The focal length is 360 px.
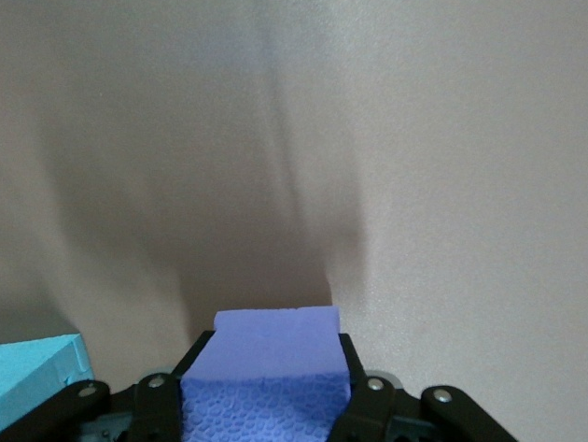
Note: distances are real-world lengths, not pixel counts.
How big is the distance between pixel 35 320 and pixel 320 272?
0.482 ft

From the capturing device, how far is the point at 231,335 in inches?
5.85

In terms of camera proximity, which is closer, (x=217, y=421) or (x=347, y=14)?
(x=217, y=421)

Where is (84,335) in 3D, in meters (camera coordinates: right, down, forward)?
(-0.107, 0.059, 0.184)

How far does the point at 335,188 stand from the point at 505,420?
0.152m

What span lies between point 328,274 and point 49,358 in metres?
0.133

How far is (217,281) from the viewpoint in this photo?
178 millimetres

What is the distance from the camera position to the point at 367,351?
18.2 cm

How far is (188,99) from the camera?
0.540 ft

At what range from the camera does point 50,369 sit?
0.531ft

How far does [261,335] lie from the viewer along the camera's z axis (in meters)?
0.147

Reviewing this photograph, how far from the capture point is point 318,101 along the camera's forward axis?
16.3 cm

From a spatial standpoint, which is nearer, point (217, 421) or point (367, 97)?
point (217, 421)

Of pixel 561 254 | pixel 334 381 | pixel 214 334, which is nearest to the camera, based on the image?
pixel 334 381

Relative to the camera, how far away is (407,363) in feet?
0.597

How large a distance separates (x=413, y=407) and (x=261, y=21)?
0.161 m

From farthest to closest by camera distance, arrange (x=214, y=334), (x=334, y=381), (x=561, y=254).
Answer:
(x=561, y=254), (x=214, y=334), (x=334, y=381)

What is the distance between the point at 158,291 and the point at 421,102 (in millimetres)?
154

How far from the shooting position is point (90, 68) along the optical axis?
16.3 centimetres

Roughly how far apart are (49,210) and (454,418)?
188 mm

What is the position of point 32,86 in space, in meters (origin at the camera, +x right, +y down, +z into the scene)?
(-0.119, -0.061, 0.165)

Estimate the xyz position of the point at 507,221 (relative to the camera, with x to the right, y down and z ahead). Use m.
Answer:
(0.102, 0.000, 0.170)
